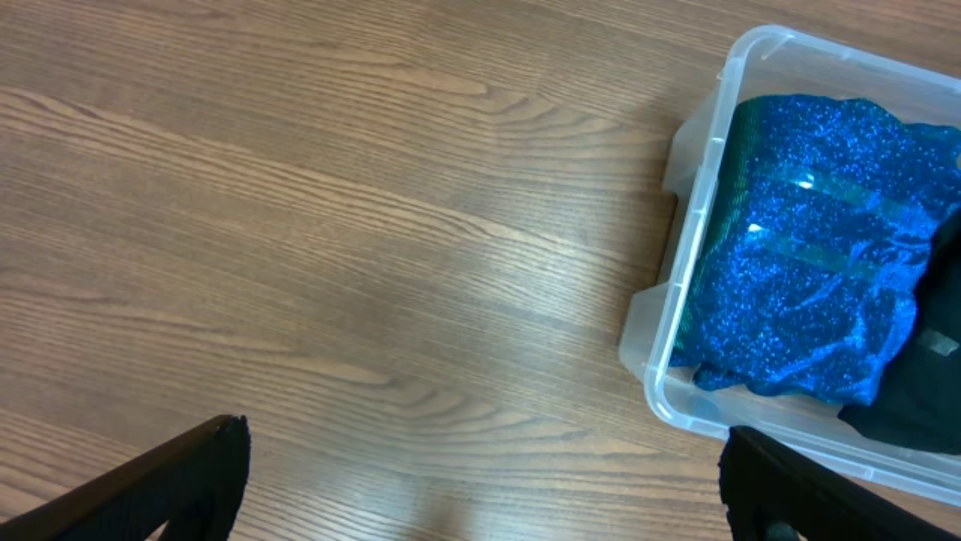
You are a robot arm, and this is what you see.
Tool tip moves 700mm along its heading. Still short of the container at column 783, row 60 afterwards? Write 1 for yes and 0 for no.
0
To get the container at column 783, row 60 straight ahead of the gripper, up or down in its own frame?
up
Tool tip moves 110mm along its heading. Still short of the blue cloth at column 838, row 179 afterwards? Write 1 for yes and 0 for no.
1
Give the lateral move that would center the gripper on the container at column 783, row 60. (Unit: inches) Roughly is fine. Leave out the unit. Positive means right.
8
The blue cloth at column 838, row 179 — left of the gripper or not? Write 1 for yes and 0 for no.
0
